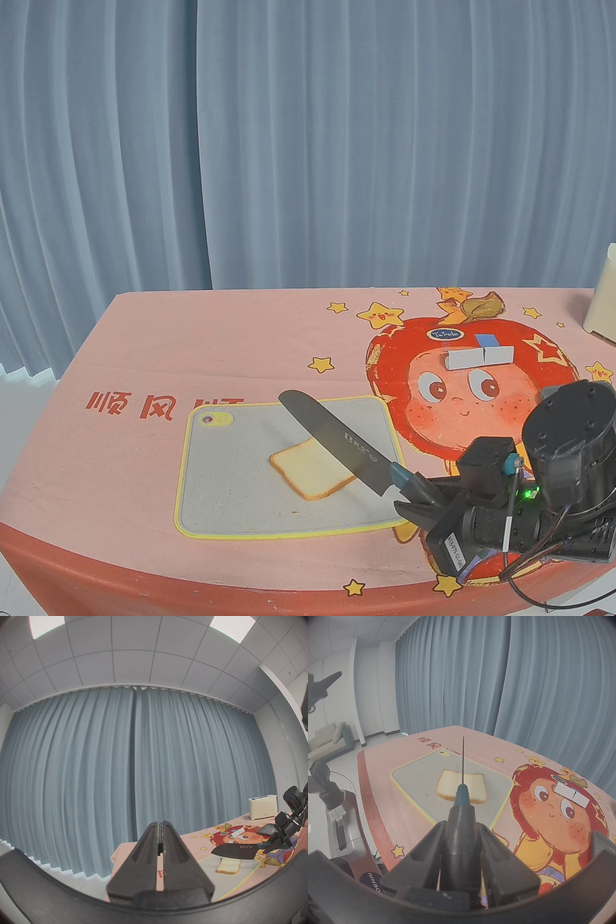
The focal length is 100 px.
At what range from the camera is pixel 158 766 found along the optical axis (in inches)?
48.64

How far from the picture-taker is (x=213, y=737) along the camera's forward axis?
4.910ft

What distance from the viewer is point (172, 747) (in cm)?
133.4

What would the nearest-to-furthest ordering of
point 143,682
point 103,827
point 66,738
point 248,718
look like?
point 103,827, point 66,738, point 143,682, point 248,718

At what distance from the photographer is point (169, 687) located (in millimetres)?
1617

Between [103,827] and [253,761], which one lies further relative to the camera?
[253,761]

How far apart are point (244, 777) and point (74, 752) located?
2.610m

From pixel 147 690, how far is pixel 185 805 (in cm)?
190.9

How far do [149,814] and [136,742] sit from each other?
834 mm

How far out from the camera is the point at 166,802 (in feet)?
3.802

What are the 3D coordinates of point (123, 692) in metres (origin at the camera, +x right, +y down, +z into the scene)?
(-0.516, -1.277, 1.463)

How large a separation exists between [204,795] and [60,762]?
1894mm

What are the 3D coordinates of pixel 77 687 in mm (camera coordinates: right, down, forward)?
(-1392, -1493, 1320)

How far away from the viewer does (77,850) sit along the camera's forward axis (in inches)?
34.17

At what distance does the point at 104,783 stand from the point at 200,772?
117.9cm

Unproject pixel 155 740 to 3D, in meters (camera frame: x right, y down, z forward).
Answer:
(0.013, -0.368, 1.303)

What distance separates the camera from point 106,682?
1410 millimetres

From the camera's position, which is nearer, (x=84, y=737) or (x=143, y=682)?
(x=84, y=737)

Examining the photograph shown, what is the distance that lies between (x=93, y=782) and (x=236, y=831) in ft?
4.351

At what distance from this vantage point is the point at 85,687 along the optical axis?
1.356m

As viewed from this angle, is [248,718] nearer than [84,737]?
No

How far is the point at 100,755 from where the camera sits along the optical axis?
1158mm

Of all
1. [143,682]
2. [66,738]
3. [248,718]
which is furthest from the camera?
[248,718]
